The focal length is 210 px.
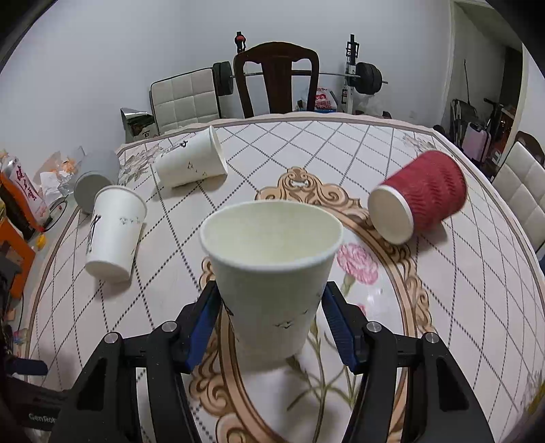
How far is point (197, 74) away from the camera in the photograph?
0.900 meters

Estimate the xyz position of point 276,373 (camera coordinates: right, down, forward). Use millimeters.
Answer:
(4, 109, 134)

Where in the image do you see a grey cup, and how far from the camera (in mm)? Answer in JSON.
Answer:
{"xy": [94, 177], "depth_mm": 230}

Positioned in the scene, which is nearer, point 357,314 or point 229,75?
point 357,314

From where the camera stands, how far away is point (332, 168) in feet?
0.967

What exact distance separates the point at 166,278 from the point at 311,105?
112.4 cm

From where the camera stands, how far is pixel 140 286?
187mm

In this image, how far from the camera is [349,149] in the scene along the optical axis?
1.098 feet

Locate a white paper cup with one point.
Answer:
[269,266]

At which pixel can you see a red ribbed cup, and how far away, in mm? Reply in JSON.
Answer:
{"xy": [419, 197], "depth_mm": 159}

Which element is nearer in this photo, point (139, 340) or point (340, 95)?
point (139, 340)

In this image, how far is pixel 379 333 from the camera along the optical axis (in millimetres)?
65

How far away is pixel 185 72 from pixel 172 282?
204.2 centimetres

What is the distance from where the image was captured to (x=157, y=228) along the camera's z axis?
0.238m

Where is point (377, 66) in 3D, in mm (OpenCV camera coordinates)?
(1171, -1797, 1540)

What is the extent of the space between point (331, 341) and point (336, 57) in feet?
7.861

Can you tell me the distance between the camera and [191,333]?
0.068 metres

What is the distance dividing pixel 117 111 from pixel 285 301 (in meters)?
1.128

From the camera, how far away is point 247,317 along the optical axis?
9.2cm

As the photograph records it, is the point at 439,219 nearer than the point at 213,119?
Yes
